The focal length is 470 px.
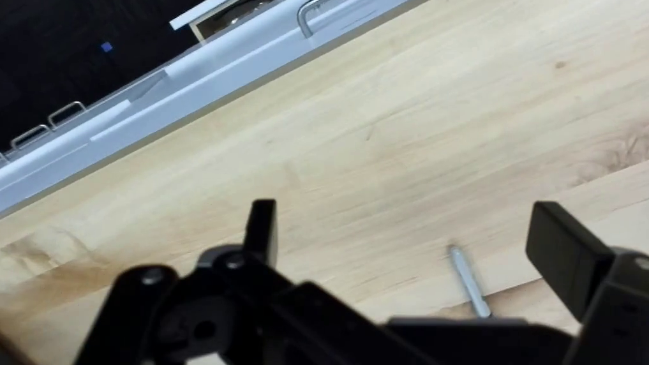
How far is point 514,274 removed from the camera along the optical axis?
444mm

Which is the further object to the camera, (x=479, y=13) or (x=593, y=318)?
(x=479, y=13)

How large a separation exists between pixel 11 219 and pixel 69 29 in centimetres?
95.6

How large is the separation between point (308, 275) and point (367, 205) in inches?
3.87

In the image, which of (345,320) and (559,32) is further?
(559,32)

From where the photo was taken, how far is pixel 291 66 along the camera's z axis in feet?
1.196

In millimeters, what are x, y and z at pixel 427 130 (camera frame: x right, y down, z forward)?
(82, -42, 374)

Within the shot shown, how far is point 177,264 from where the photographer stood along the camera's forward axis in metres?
0.454

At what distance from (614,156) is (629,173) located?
2.3 cm

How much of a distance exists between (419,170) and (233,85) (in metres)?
0.181

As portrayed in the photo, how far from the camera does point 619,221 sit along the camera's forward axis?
1.345ft

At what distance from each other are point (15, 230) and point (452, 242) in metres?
0.410

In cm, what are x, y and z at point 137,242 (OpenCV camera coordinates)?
(-17.8, 5.7, 44.3)

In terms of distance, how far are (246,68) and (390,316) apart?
0.946ft

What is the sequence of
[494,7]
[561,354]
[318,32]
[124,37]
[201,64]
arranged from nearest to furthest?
[561,354] → [494,7] → [318,32] → [201,64] → [124,37]

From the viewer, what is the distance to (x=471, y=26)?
0.332 metres

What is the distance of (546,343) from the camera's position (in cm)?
9.2

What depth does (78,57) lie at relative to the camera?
4.056 ft

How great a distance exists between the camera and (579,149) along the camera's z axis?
0.378m

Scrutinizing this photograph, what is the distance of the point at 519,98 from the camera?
14.08 inches

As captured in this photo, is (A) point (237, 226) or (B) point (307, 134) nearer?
(B) point (307, 134)

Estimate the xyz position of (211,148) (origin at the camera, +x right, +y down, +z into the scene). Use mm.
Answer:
(-95, -29, 390)

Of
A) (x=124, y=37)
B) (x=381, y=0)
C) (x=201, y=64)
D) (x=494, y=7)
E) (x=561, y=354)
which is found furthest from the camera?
(x=124, y=37)
